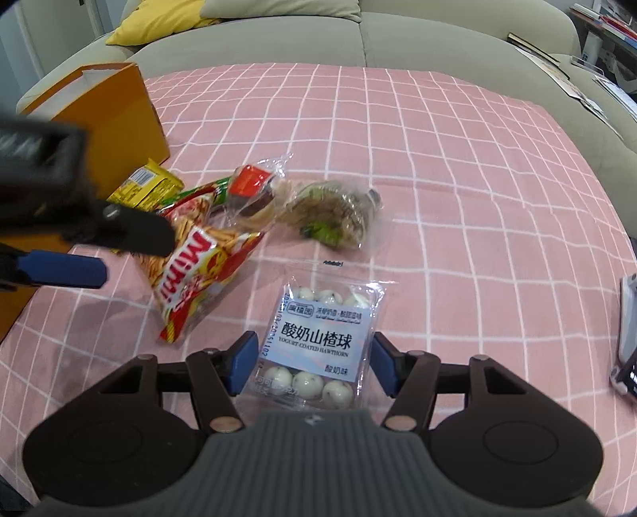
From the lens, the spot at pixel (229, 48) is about 0.466 meters away.
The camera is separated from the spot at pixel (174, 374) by 0.082 meters.
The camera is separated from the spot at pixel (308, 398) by 0.121 meters.
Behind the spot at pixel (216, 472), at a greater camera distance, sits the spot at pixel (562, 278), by 0.144 meters.
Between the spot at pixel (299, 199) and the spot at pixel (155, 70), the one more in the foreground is the spot at pixel (299, 199).
